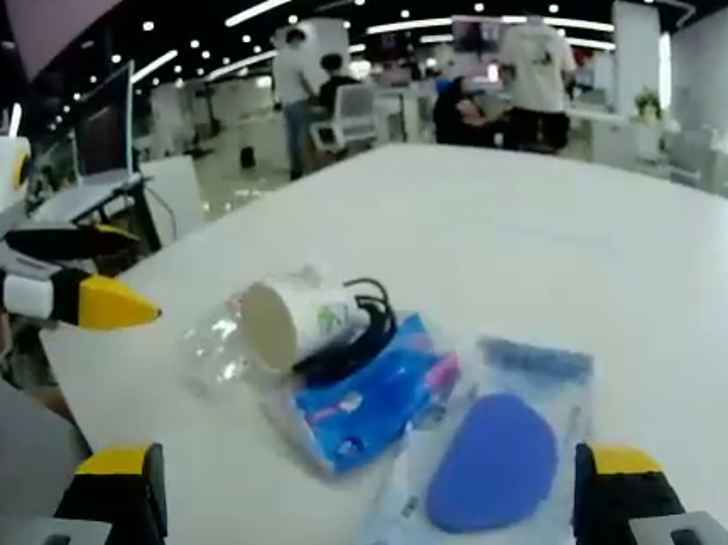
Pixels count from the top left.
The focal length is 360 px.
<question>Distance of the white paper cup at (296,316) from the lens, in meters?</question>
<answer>0.252</answer>
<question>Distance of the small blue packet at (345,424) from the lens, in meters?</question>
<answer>0.240</answer>
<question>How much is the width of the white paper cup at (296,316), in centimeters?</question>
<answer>6.4</answer>
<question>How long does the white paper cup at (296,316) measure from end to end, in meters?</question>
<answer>0.093</answer>
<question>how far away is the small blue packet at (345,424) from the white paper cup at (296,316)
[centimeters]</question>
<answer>8.4</answer>
